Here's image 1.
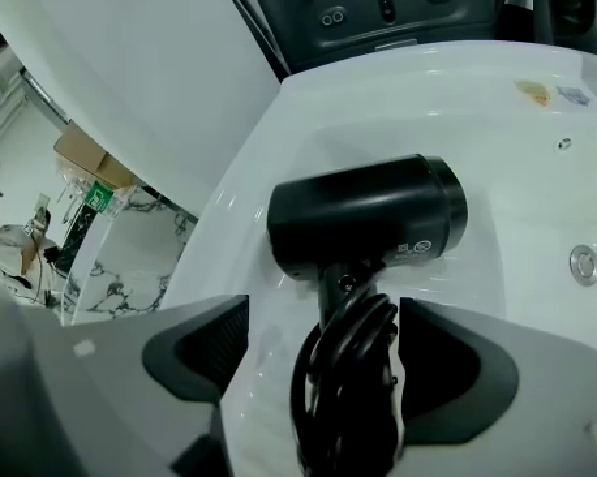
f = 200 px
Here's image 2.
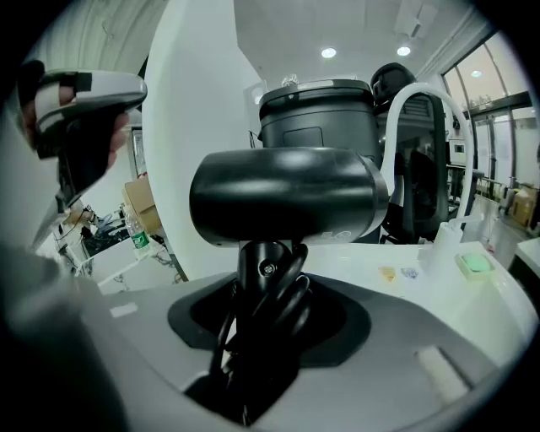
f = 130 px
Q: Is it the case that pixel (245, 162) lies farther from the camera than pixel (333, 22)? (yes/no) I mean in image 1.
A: No
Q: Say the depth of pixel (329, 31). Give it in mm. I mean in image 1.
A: Depth: 283 mm.
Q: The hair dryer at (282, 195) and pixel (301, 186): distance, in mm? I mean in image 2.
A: They're about 13 mm apart.
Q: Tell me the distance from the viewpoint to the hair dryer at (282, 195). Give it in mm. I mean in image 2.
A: 78 mm, roughly.
